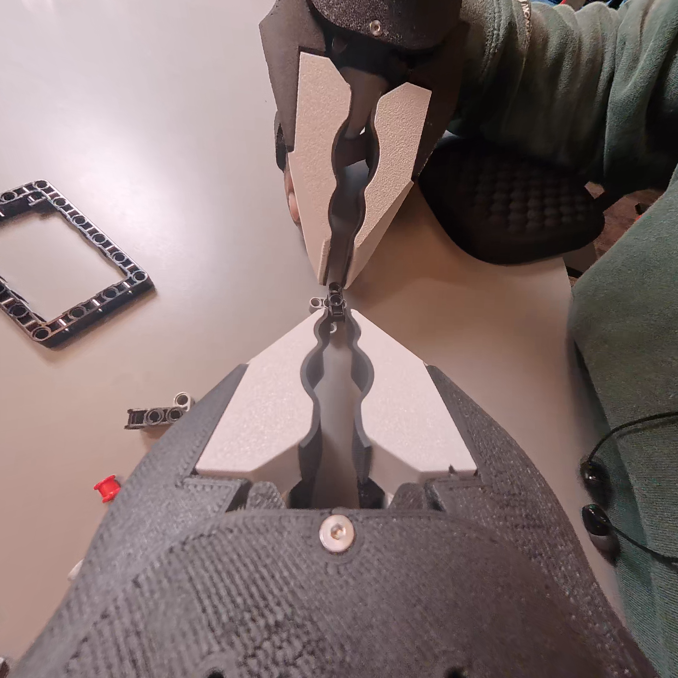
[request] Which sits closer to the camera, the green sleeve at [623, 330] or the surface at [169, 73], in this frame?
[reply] The green sleeve at [623, 330].
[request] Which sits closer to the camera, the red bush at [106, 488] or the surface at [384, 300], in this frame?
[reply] The red bush at [106, 488].
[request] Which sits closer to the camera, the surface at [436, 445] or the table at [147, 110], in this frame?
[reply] The surface at [436, 445].
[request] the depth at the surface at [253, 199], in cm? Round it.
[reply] The depth is 20 centimetres.
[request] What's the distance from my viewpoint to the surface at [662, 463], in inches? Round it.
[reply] I'd say 6 inches.
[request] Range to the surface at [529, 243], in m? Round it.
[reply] 0.23 metres, roughly.
